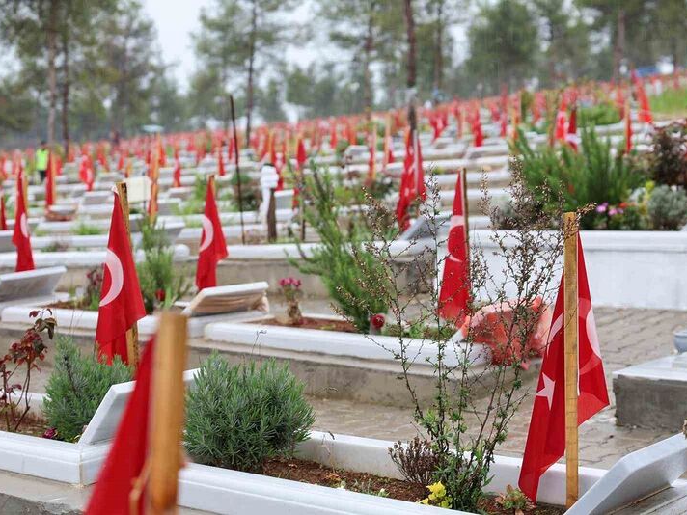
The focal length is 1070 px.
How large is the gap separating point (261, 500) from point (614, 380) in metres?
2.87

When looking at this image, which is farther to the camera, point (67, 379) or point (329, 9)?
point (329, 9)

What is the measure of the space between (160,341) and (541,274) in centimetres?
266

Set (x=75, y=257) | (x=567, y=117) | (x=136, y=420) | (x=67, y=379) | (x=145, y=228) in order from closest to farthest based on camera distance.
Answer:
(x=136, y=420), (x=67, y=379), (x=145, y=228), (x=75, y=257), (x=567, y=117)

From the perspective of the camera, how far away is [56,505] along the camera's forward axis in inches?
184

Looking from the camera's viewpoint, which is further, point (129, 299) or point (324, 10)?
point (324, 10)

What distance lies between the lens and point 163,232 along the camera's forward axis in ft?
36.5

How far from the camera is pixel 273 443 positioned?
510cm

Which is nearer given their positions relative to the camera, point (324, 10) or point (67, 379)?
point (67, 379)

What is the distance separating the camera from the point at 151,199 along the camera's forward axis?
46.9ft

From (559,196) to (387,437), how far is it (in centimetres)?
249

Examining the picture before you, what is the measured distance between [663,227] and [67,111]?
35365 millimetres

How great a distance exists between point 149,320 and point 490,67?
52620mm

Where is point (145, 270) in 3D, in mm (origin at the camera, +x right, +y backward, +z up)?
(-1871, -10118, -123)

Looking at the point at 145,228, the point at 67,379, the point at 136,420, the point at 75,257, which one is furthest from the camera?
the point at 75,257

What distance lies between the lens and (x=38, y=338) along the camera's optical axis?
6006 mm

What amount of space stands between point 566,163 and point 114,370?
24.8 ft

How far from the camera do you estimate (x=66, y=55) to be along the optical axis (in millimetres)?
39188

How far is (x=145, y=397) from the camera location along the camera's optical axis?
2459 millimetres

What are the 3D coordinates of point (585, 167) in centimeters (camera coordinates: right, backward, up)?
(267, -1193, 100)

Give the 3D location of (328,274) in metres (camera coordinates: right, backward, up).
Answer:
(-0.12, -8.91, -0.14)

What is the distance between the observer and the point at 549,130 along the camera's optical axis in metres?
19.6

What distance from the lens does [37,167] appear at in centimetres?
3195
